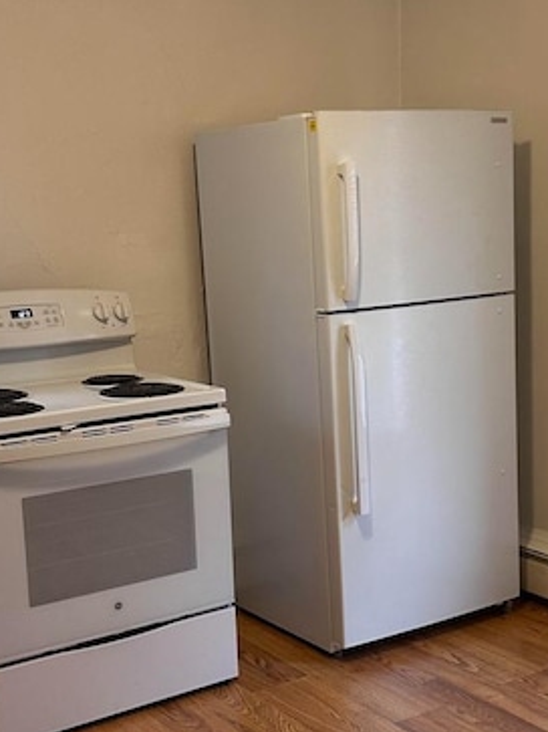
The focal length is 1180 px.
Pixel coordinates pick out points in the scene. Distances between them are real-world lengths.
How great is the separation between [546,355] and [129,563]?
4.84 feet

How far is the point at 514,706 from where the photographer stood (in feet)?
9.82

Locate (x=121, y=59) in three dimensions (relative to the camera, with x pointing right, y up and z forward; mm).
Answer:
(-449, 908, 3609)

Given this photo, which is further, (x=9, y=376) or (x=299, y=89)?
(x=299, y=89)

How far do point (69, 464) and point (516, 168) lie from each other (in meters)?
1.72

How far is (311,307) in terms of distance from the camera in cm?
325

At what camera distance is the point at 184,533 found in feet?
10.2

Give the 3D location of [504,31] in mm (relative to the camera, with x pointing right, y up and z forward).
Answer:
(715, 1031, 3675)

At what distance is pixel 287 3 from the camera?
3885 millimetres

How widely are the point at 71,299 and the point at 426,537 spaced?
1233 millimetres

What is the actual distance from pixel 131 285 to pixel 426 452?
1049 millimetres

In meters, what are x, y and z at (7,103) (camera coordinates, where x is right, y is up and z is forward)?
(-0.75, 0.73, 3.43)

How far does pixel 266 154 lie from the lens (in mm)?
3341

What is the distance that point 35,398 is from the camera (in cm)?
317

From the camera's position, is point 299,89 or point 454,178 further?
point 299,89

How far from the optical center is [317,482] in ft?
10.9

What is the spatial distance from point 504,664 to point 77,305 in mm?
1589

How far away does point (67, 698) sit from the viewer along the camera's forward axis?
297 cm

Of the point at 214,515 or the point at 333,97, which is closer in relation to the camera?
the point at 214,515

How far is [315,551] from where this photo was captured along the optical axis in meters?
3.37

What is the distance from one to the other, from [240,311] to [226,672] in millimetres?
1069
